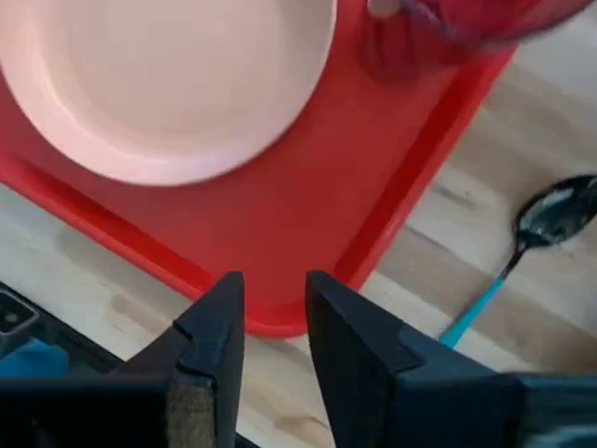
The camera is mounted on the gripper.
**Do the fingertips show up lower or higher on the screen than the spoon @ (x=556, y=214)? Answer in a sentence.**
The fingertips are lower in the image.

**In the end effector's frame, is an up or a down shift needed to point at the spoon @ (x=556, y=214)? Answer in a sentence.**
For pointing at the spoon @ (x=556, y=214), the required vertical shift in the gripper frame is down.

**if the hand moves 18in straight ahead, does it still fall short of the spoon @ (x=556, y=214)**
no

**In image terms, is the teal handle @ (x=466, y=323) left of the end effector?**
no

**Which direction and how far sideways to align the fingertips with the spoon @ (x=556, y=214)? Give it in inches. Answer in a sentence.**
Measured sideways from the fingers, the position of the spoon @ (x=556, y=214) is 8.9in to the right.

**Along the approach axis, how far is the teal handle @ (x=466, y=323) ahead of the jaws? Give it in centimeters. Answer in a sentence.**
The forward distance from the fingertips along the gripper's axis to the teal handle @ (x=466, y=323) is 18.6cm.

